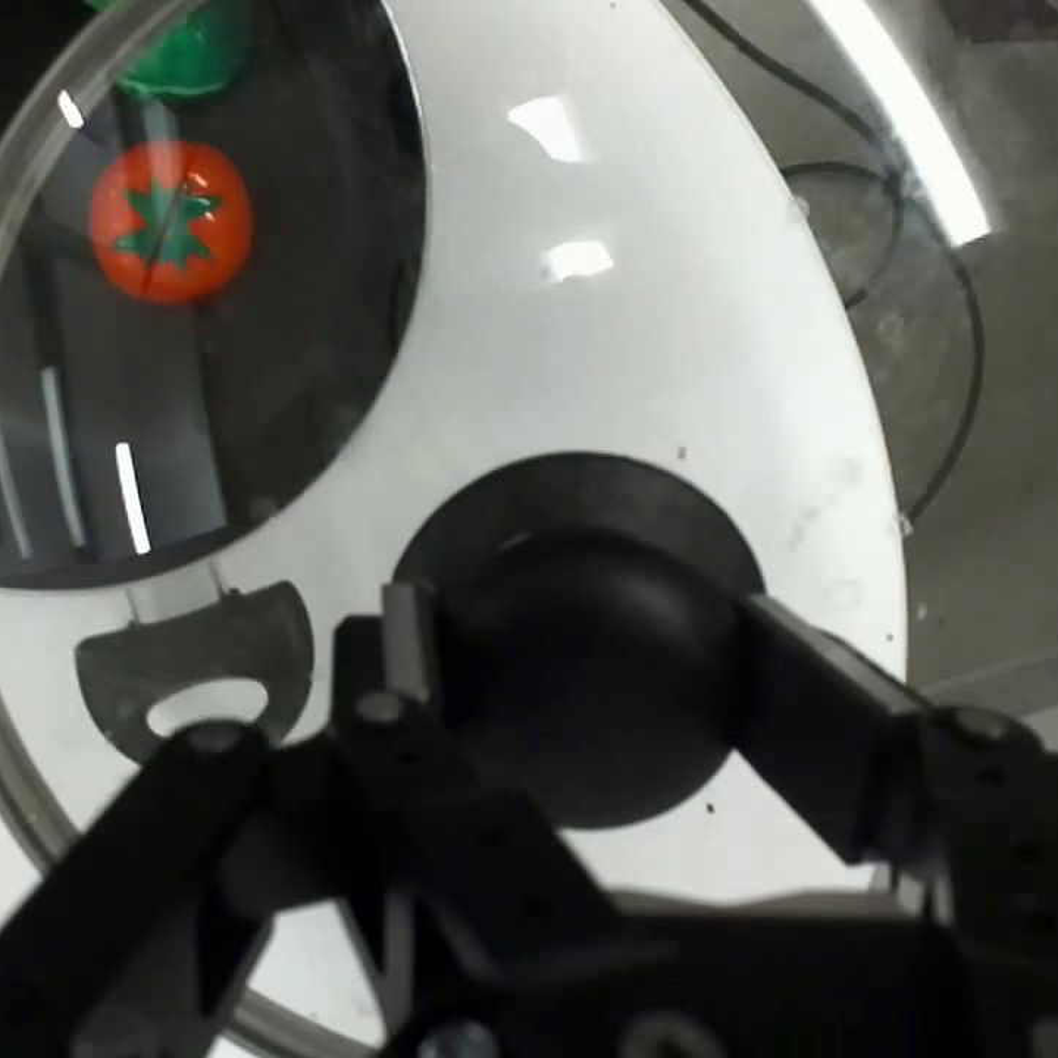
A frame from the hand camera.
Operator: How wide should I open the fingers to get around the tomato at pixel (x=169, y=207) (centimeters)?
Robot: Looks like 5.8cm.
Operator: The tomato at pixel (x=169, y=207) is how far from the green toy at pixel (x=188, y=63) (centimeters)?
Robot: About 4.8cm apart.
